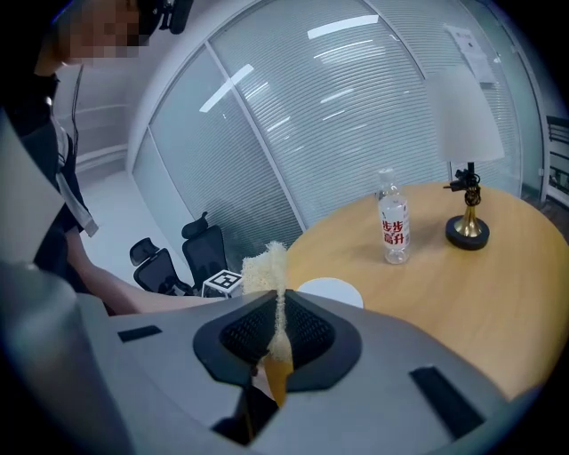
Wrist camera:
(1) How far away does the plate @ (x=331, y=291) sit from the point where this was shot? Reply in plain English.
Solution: The camera is separated from the plate @ (x=331, y=291) by 29.6 cm.
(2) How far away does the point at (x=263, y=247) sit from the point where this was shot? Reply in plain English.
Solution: The camera is separated from the point at (x=263, y=247) by 116.1 cm.
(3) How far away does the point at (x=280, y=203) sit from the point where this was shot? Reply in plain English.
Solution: The camera is separated from the point at (x=280, y=203) by 93.6 cm.
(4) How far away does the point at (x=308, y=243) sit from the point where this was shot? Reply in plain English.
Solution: The camera is separated from the point at (x=308, y=243) by 56.7 cm.
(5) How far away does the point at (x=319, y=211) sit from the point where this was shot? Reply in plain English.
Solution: The camera is separated from the point at (x=319, y=211) by 85.3 cm.
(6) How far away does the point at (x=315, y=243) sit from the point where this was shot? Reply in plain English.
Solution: The camera is separated from the point at (x=315, y=243) by 53.4 cm.
